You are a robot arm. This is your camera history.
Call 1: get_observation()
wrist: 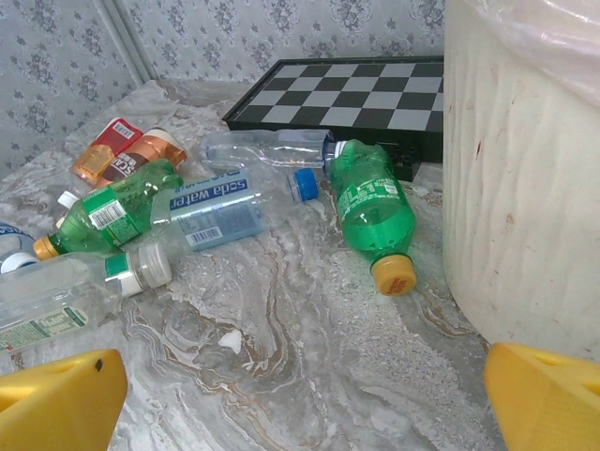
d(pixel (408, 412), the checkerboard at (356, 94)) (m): 0.363
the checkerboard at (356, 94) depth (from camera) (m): 0.459
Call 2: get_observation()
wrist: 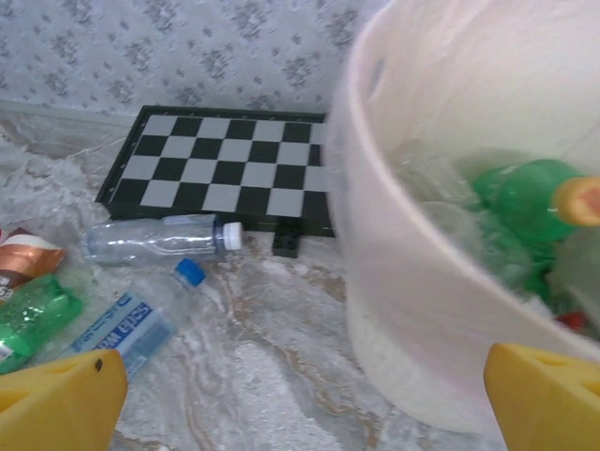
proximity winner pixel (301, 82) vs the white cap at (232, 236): white cap at (232, 236)
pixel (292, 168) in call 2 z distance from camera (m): 0.472
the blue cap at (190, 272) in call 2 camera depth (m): 0.397
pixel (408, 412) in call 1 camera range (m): 0.235
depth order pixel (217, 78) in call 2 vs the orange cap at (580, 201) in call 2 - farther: pixel (217, 78) in call 2
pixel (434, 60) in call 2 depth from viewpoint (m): 0.242
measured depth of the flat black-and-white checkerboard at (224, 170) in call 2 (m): 0.474
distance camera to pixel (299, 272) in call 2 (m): 0.438
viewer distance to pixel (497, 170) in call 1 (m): 0.161
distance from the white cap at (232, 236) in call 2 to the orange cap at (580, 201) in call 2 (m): 0.318
